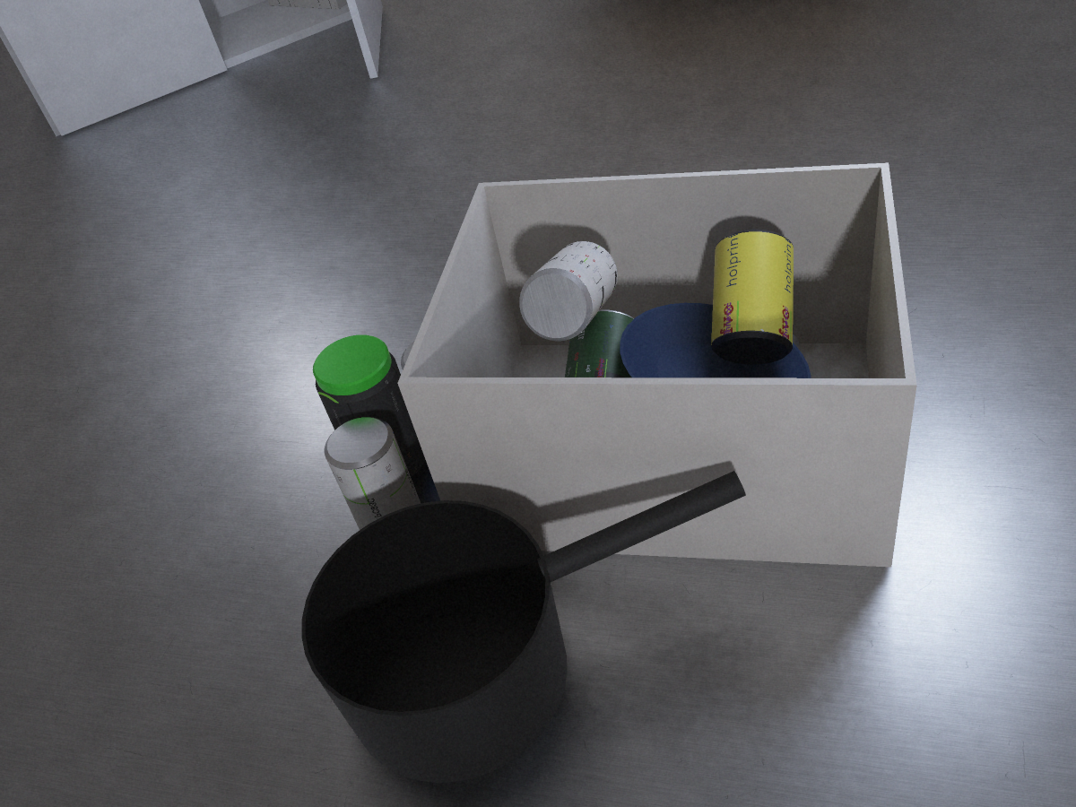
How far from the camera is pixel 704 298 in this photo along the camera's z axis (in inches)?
41.22

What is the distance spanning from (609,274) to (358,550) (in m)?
0.341

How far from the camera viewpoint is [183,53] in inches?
72.12

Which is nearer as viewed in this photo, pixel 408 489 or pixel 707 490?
pixel 707 490

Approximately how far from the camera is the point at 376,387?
0.933m

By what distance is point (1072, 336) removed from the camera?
101.0cm

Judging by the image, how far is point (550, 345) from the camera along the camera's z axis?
1136 millimetres

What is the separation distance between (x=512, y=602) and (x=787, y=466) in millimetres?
279

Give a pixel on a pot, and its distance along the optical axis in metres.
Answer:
(457, 629), 0.874 metres

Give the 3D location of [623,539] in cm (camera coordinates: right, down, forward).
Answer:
(6.8, 10.7, 76.7)

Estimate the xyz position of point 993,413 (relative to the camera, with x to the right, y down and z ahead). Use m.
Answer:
(0.448, 0.010, 0.954)

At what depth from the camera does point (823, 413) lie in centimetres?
73.5

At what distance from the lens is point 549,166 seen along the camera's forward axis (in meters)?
1.433

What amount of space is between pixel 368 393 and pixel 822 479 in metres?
0.424

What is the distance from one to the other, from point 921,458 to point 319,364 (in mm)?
587

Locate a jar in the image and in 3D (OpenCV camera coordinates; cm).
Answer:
(366,390), at (-16.4, -1.2, 93.0)

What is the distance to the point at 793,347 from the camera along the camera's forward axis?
0.933m

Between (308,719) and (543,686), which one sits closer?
(543,686)

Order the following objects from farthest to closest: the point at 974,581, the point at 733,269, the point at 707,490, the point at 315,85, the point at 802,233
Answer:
the point at 315,85 → the point at 802,233 → the point at 733,269 → the point at 974,581 → the point at 707,490
